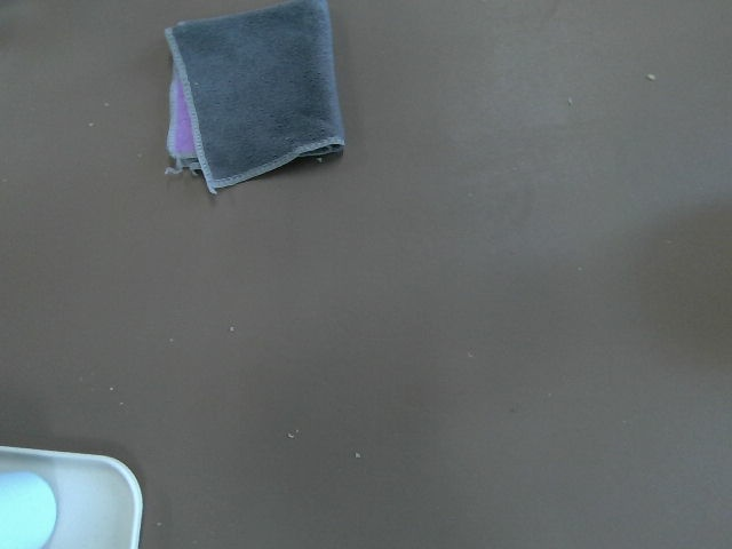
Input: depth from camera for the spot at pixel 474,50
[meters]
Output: Estimated at 0.39 meters.
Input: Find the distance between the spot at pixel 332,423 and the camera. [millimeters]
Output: The camera is 351 millimeters from the spot at pixel 332,423.
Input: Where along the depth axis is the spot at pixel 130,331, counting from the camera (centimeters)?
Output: I'd say 38 centimeters.
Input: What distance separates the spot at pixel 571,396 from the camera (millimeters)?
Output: It's 336 millimeters away.
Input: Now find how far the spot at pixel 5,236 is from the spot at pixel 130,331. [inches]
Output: Somewhere around 5 inches.
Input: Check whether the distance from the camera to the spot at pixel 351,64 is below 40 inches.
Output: yes
